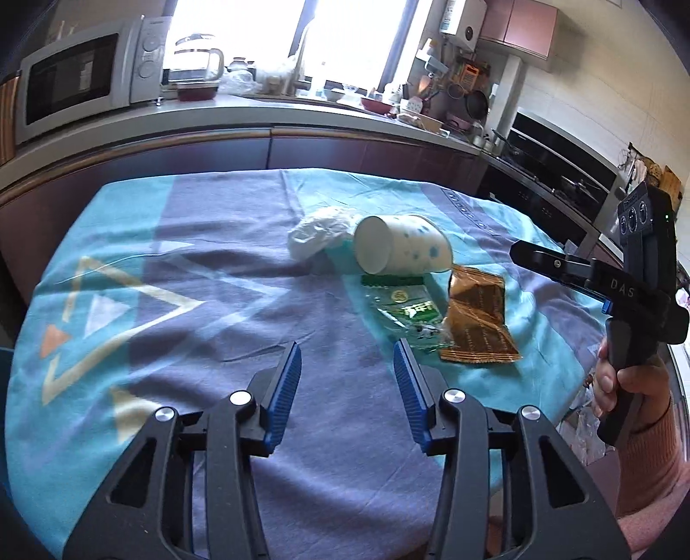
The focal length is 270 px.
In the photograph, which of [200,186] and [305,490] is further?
[200,186]

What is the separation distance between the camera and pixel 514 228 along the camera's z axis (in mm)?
514

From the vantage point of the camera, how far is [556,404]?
173 millimetres

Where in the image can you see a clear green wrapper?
(406, 312)

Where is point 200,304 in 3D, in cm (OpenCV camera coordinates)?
(-10.4, 1.8, 16.8)

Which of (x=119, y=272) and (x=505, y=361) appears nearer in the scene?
(x=119, y=272)

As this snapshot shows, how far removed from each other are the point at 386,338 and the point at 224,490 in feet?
0.530

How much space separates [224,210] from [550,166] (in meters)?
2.006

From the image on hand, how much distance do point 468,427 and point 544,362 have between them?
234 millimetres

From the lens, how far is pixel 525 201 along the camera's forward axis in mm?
1291

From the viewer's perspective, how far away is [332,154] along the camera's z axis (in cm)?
70.1

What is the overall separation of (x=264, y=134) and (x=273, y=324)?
528mm

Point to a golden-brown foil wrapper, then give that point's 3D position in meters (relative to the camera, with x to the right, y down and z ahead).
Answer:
(477, 321), at (0.114, 0.037, 0.213)

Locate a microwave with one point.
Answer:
(73, 82)

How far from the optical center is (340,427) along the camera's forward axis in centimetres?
13.3

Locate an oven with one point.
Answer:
[561, 172]

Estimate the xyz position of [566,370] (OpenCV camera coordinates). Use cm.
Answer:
(24.6, 10.2, 20.9)

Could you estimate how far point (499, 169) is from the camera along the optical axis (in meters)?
1.324

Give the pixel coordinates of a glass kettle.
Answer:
[199, 60]

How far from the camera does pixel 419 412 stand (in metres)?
0.075

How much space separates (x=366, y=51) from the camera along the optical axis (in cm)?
116.0

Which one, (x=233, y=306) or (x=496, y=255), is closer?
(x=233, y=306)

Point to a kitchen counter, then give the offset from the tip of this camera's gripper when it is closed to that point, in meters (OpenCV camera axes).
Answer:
(259, 116), offset (-0.195, -0.396, 0.358)
